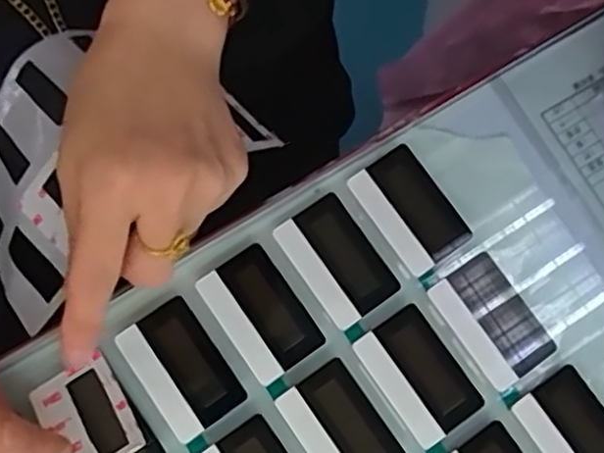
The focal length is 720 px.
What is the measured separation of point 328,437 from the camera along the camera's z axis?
303 mm

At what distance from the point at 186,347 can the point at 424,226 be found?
0.12 m

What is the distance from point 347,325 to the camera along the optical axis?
1.030ft

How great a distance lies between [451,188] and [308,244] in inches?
2.81

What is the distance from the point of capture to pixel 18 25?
17.17 inches

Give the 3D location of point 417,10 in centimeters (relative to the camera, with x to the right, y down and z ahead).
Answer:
(16.8, -31.5, 104.0)

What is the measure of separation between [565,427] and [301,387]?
4.54 inches

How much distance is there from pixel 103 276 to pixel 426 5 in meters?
0.86

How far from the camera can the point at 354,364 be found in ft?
1.02

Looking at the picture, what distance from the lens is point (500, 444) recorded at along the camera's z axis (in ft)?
1.01

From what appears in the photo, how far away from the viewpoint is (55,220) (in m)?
0.33

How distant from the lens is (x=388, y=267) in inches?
12.59

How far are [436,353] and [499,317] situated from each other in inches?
1.27

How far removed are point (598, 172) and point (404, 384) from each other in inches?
5.43

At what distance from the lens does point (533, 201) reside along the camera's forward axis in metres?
0.33

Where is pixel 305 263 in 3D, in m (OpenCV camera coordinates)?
(0.002, 0.016, 0.318)

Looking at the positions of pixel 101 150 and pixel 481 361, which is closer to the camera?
pixel 101 150

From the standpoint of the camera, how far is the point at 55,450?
0.28 metres

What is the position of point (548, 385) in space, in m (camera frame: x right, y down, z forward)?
(0.108, 0.070, 0.311)

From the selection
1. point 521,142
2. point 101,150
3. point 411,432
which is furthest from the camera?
point 521,142

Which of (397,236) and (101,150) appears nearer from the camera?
(101,150)

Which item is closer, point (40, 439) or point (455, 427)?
point (40, 439)

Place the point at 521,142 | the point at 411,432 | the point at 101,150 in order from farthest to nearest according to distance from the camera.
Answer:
the point at 521,142 > the point at 411,432 > the point at 101,150
